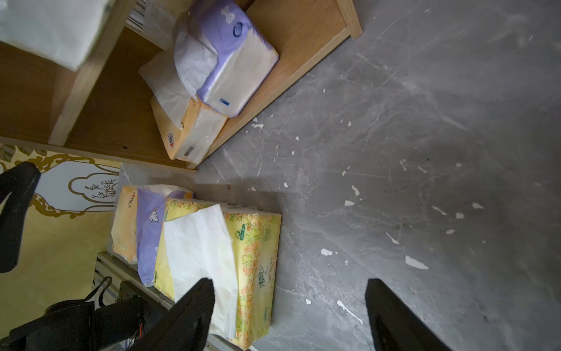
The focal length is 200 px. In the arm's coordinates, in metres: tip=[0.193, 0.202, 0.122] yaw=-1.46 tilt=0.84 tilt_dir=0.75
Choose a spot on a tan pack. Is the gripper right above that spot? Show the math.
Tan pack: at (191, 134)
Going straight down, the gripper lands at: (355, 251)
Error right in the picture ≈ -0.194 m
Error up in the picture ≈ 0.132 m
Picture right, in the arm's axes = (cos(yaw), sin(yaw)) = (cos(-1.46), sin(-1.46)) = (0.111, -0.994)
Picture up, in the arm's axes = (-sin(yaw), cos(yaw)) = (0.994, 0.111)
Move = error right × picture right + error up × picture up = -0.194 × (0.111, -0.994) + 0.132 × (0.994, 0.111) = (0.110, 0.207) m
New position = tip + move = (0.193, 0.202) + (0.110, 0.207) = (0.303, 0.409) m
Length of the move = √(0.110² + 0.207²) = 0.234 m
Lined up (within 0.02 m)? 0.234 ≥ 0.02, so no
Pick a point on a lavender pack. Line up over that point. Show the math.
Lavender pack: at (224, 61)
Going straight down, the gripper lands at: (355, 251)
Error right in the picture ≈ -0.108 m
Error up in the picture ≈ 0.186 m
Picture right, in the arm's axes = (cos(yaw), sin(yaw)) = (cos(-1.46), sin(-1.46)) = (0.111, -0.994)
Picture up, in the arm's axes = (-sin(yaw), cos(yaw)) = (0.994, 0.111)
Move = error right × picture right + error up × picture up = -0.108 × (0.111, -0.994) + 0.186 × (0.994, 0.111) = (0.173, 0.128) m
New position = tip + move = (0.193, 0.202) + (0.173, 0.128) = (0.366, 0.330) m
Length of the move = √(0.173² + 0.128²) = 0.215 m
Already lined up (within 0.02 m)? 0.215 ≥ 0.02, so no
